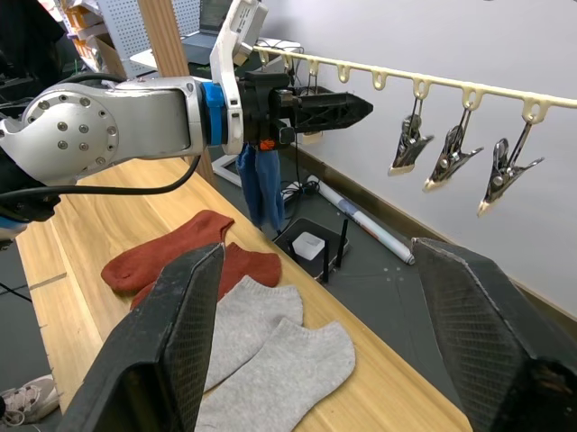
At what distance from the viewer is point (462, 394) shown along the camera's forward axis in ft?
0.25

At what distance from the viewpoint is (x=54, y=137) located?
23.2cm

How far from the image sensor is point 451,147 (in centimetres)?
26.7

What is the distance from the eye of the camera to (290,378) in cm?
36.6

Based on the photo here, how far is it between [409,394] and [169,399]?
1.185 ft

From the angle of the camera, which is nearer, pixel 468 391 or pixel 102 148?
pixel 468 391

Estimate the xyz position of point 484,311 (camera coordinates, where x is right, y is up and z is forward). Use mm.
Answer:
(38, -19, 68)

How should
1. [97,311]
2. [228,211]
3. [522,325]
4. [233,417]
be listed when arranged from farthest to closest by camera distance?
[228,211] > [97,311] > [233,417] > [522,325]

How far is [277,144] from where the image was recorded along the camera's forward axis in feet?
1.05

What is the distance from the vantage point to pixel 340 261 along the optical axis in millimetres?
1217

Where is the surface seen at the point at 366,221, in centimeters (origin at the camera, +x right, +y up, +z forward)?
(28.9, -2.9, 133.8)

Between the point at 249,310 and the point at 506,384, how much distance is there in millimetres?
390

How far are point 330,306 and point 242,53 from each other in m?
0.30

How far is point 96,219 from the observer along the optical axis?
0.57 m

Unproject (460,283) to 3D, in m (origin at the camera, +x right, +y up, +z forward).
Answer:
(0.038, -0.015, 0.079)

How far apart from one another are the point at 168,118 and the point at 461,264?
0.806 feet

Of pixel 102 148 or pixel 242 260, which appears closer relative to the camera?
pixel 102 148

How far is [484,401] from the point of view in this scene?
0.07 meters

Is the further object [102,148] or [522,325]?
[102,148]

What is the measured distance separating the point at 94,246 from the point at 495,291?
0.56 meters

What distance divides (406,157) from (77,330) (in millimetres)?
411

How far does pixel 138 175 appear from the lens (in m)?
0.67

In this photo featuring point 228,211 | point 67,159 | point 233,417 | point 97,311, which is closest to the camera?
point 67,159
